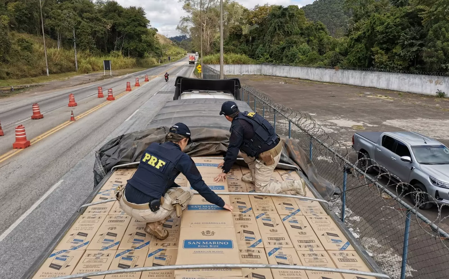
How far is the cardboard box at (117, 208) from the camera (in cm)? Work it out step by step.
Endpoints: (107, 214), (125, 214)
Physical span: about 26.3 cm
Apparent span = 125 - 107 = 18 px
Focal length: about 310 px
Distance from the camera = focal length * physical span / apparent span = 310 * 26.3 / 18 = 452.9 cm
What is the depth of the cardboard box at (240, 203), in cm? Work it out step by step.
Endpoints: (230, 203), (250, 203)
Physical span: about 30.4 cm
Apparent span = 250 - 230 = 20 px
Distance from the camera = focal length * physical span / apparent span = 310 * 30.4 / 20 = 471.2 cm
